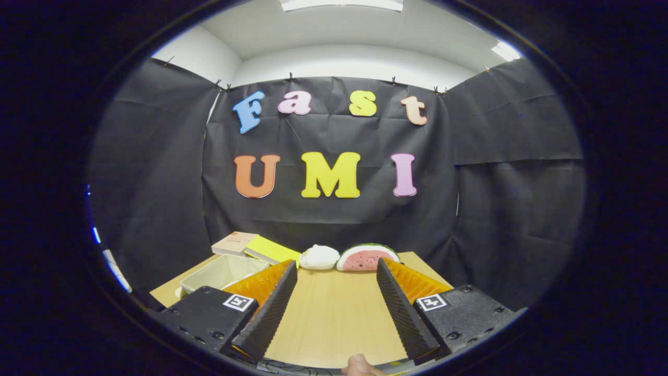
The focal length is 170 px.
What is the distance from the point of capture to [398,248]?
0.90 m

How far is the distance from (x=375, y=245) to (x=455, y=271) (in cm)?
76.5

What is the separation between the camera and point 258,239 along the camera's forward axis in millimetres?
695

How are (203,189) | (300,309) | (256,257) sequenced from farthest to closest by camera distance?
(203,189), (256,257), (300,309)

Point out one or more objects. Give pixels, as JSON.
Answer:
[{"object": "table", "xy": [334, 318]}]

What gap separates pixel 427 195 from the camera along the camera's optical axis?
902mm

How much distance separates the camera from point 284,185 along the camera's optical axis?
87.3cm

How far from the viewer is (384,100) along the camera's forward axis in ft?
2.89

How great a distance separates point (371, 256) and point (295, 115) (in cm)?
93.6

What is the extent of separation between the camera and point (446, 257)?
917mm

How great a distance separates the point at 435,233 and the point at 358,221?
51.9 cm

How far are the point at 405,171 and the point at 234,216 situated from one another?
104.4 centimetres

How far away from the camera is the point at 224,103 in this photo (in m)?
0.83

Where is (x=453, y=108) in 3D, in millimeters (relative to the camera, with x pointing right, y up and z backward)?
(806, 682, -823)

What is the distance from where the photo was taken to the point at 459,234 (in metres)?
0.86

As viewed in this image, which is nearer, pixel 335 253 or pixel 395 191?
pixel 335 253

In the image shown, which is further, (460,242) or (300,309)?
(460,242)

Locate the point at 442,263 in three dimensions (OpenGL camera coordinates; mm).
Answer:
(735, -578, -916)
